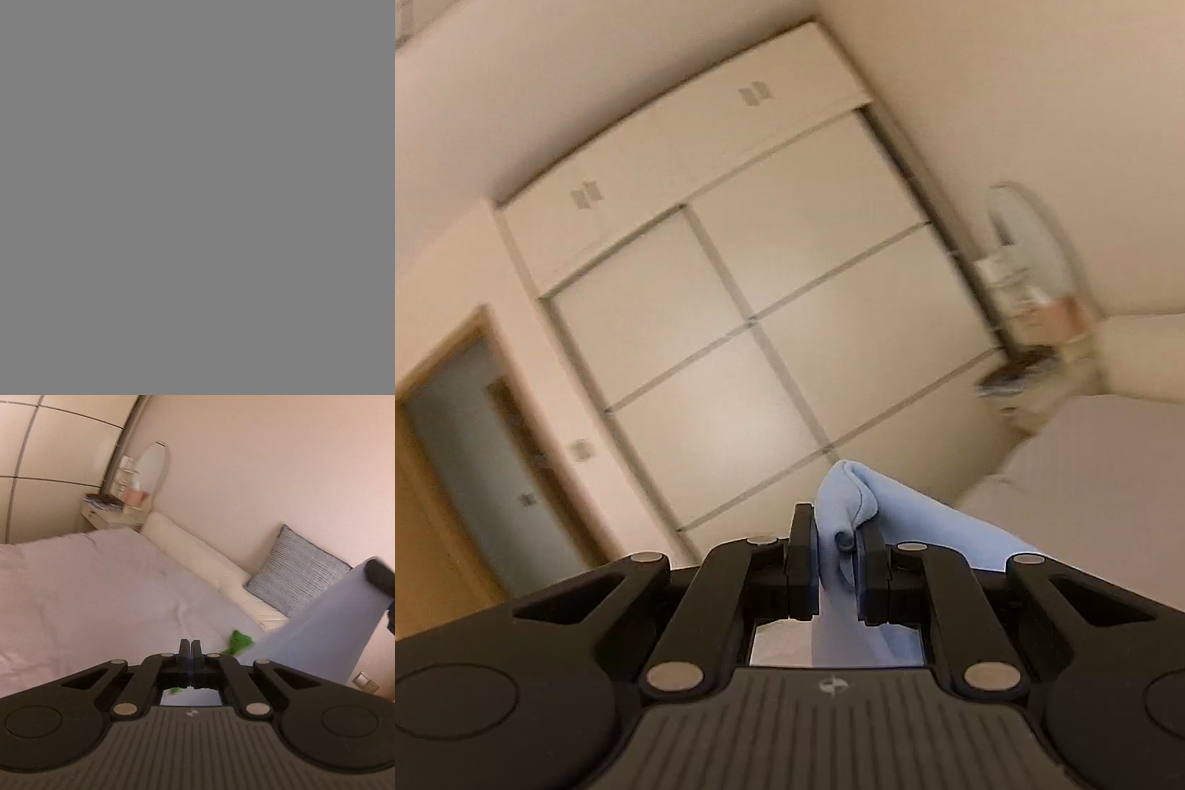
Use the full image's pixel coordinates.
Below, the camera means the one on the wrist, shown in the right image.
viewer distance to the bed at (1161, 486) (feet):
2.3
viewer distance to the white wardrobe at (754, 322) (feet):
6.3
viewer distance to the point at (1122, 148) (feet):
2.8
